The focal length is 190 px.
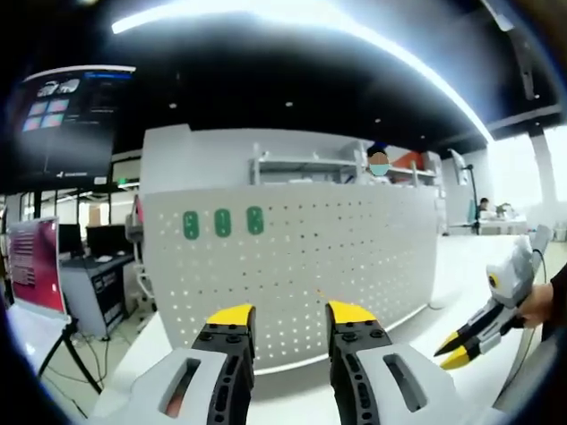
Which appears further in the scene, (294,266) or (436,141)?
(436,141)

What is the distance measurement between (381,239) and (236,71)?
89.94 inches

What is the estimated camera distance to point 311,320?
318 mm

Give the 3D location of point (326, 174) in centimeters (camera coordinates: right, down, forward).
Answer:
(72.4, -65.3, 312.3)

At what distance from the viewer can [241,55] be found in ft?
4.89

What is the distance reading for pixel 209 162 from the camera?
2.67 meters

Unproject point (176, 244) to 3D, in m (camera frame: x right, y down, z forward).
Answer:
(-0.169, 0.050, 0.265)

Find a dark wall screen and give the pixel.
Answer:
(65, 118)

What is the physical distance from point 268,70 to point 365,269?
2290 millimetres

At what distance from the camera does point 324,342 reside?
32.4cm

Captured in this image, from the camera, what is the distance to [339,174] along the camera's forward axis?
3165 mm

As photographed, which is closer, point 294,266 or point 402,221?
point 294,266

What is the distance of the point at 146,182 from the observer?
2243 millimetres

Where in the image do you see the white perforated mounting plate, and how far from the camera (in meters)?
(294, 266), 0.315 meters

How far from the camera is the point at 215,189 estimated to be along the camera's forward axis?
28.6cm

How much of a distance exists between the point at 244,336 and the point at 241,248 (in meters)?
0.23

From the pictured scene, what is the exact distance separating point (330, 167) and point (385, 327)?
2640 mm

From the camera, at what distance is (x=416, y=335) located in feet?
1.00

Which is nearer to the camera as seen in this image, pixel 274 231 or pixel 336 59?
pixel 274 231
